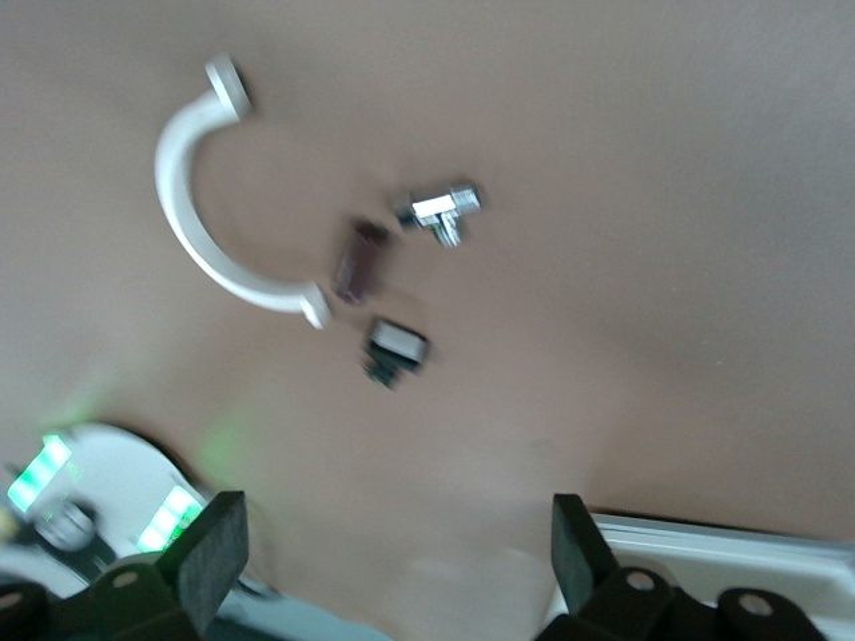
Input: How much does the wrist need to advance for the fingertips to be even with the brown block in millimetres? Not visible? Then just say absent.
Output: approx. 230 mm
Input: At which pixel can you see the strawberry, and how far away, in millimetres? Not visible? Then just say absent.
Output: absent
